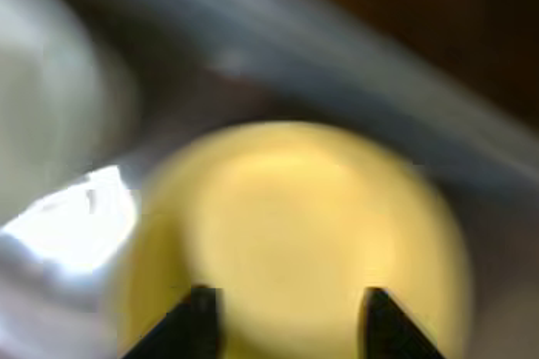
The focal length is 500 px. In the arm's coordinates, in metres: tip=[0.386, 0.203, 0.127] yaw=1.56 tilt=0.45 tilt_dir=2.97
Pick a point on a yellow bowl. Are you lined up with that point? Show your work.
Yellow bowl: pixel (305, 239)
Spot straight below the gripper: (263, 229)
Error right in the image ≈ 0.019 m
Error up in the image ≈ -0.005 m
Image right, in the arm's axes = (cos(yaw), sin(yaw)) = (cos(1.56), sin(1.56)) = (0.011, 1.000)
Image up, in the arm's axes = (-sin(yaw), cos(yaw)) = (-1.000, 0.011)
Move = error right · image right + error up · image up = 0.019 · (0.011, 1.000) + (-0.005) · (-1.000, 0.011) = (0.005, 0.019) m
Goal = tip + move = (0.386, 0.203) + (0.005, 0.019) = (0.391, 0.222) m
Distance to move = √(0.005² + 0.019²) = 0.01965 m
Lined up (within 0.02 m)? 0.01965 < 0.02, so yes
